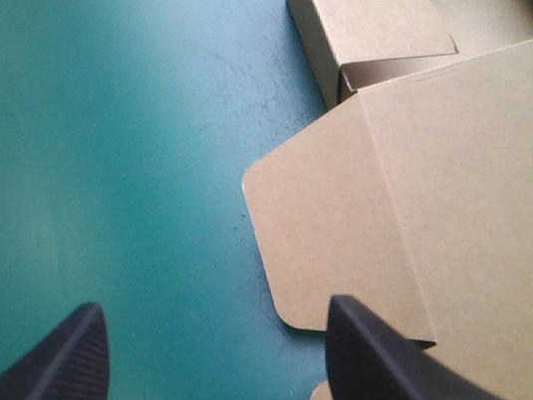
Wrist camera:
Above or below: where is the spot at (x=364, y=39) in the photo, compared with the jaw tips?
above
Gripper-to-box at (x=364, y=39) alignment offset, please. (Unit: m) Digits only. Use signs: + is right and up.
[0.111, 0.058]
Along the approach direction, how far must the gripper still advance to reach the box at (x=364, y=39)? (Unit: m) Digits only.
0.272
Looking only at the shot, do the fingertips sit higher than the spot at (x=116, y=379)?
yes
